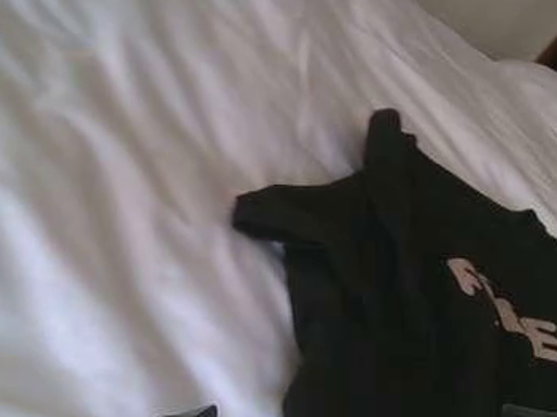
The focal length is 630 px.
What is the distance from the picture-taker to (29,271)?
0.943 feet

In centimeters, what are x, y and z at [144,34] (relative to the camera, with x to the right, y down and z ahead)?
(-10.9, -14.1, 54.1)

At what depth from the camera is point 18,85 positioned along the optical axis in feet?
1.291

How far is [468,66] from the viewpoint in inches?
51.82

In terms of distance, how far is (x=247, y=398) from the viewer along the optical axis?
0.997 ft

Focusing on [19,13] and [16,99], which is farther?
[19,13]

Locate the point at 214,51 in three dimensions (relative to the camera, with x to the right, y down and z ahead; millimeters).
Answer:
(-58, -143, 604)

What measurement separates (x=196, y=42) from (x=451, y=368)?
14.57 inches

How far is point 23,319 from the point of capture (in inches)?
10.62

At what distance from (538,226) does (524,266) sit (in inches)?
4.17

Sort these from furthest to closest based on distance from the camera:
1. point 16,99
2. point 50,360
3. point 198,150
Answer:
1. point 198,150
2. point 16,99
3. point 50,360

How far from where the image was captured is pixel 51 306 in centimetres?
28.0

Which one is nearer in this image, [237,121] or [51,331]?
[51,331]

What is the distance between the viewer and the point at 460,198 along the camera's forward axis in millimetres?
675

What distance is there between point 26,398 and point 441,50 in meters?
1.135

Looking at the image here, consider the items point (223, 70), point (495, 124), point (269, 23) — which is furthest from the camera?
point (495, 124)

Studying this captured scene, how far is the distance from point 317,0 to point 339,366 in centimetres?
69.7

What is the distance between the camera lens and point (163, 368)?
288 mm

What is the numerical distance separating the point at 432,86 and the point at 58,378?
764 mm

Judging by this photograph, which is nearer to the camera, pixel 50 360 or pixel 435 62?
pixel 50 360

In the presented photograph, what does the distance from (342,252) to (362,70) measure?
1.587 feet

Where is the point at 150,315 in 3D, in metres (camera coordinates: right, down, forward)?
(-0.062, 0.052, 0.306)

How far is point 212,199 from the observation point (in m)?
0.412
